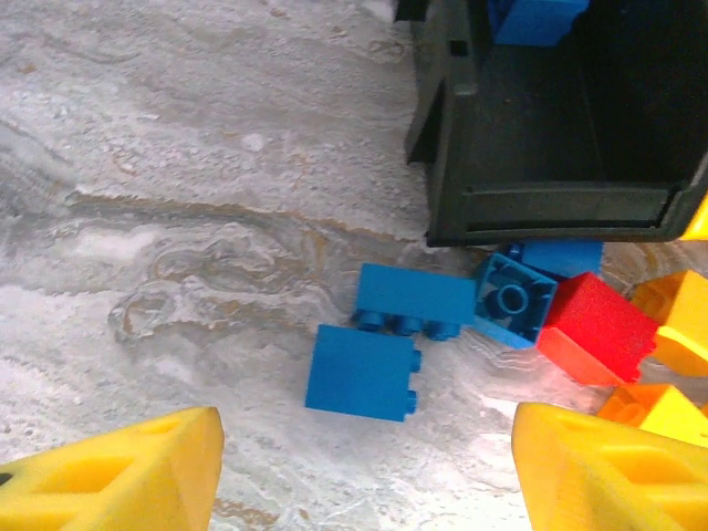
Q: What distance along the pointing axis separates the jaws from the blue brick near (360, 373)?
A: 6.3 centimetres.
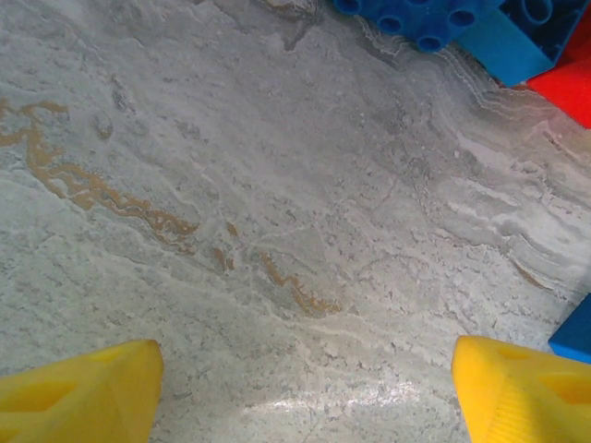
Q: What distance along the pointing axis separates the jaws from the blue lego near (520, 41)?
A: 6.5 centimetres.
